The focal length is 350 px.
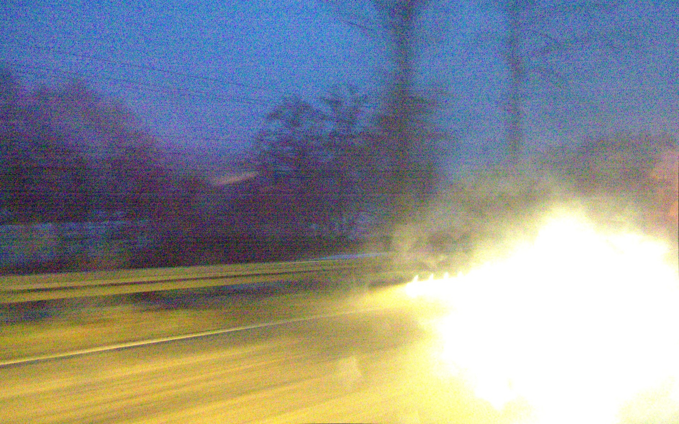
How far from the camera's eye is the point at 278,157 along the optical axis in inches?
1627

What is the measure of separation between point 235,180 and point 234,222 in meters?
9.24

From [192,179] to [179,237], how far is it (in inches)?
668

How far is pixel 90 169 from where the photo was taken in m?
34.4

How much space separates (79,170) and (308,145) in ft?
71.5

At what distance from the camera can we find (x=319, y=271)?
6086mm

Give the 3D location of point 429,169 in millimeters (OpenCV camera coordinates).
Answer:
(2727, -1342, 10809)

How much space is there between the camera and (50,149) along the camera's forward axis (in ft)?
118

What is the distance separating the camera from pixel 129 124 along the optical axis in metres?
38.3

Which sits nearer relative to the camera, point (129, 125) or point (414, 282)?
point (414, 282)

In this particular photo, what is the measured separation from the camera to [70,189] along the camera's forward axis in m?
36.0

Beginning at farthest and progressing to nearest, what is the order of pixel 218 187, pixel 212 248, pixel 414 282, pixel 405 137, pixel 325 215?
pixel 218 187, pixel 325 215, pixel 212 248, pixel 405 137, pixel 414 282

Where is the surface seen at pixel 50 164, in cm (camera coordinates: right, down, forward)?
(-3007, -498, 3587)

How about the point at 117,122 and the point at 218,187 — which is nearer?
the point at 117,122

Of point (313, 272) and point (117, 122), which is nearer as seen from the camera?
point (313, 272)

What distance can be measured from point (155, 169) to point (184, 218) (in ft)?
53.6

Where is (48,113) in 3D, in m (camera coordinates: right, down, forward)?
(-30.84, -10.21, 36.55)

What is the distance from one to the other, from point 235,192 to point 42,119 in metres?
19.1

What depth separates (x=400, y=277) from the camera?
8.63 meters

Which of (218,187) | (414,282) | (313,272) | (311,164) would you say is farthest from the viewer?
(218,187)

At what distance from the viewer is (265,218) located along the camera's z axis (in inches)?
1352

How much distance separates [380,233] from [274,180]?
28.6 meters

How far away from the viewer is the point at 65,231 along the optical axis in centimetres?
3648
